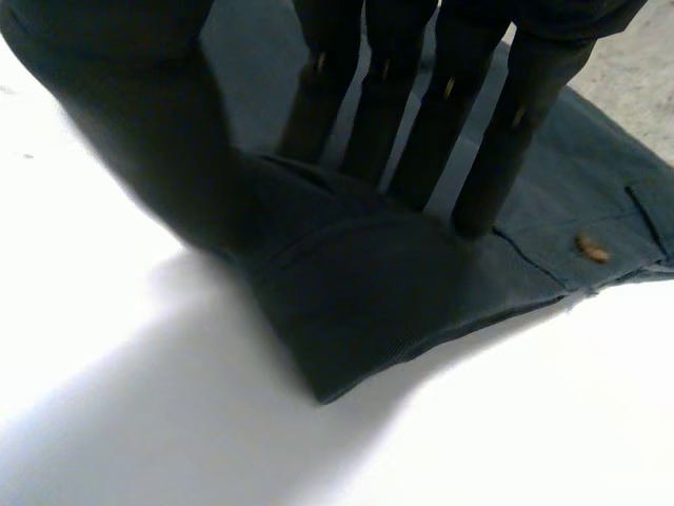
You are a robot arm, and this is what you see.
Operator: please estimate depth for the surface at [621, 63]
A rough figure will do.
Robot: 22 in.
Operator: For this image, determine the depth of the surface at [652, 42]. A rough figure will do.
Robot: Estimated at 21 in.
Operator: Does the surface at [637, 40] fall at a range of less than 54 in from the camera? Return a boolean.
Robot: True
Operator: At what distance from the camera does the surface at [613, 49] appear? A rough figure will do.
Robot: Around 22 in.
